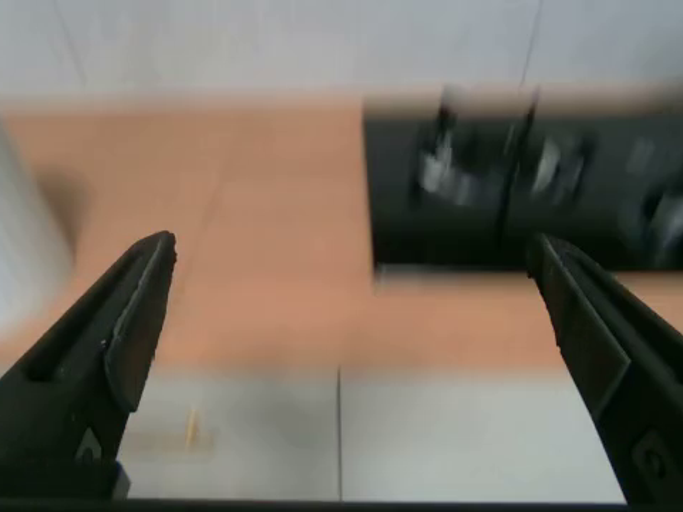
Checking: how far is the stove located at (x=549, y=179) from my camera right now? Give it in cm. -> 59.2
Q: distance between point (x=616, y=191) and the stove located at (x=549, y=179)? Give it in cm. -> 7.7
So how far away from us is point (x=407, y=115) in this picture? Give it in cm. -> 70.7
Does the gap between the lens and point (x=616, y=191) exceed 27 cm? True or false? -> True.
